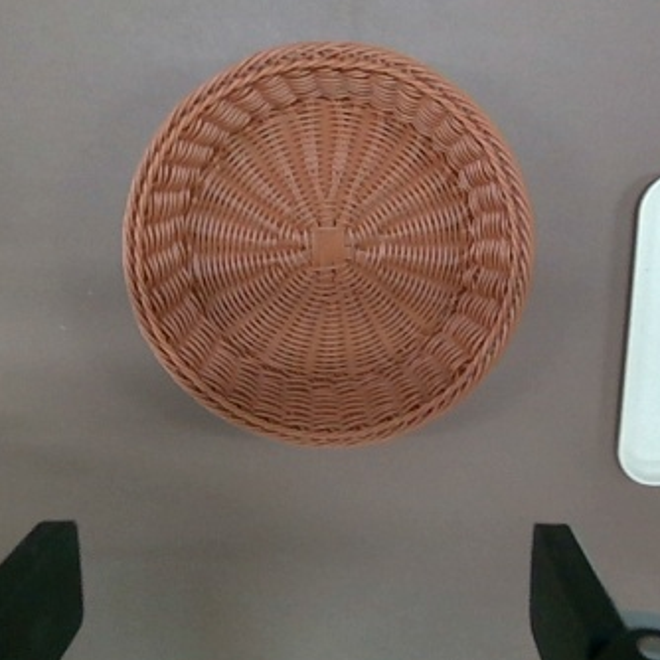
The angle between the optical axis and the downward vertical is 15°.
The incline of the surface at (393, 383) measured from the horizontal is 39°.
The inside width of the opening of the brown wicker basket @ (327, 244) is 276 mm.
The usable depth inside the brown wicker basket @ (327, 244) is 43 mm.
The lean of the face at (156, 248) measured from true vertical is 32°.
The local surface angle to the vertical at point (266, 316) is 89°.
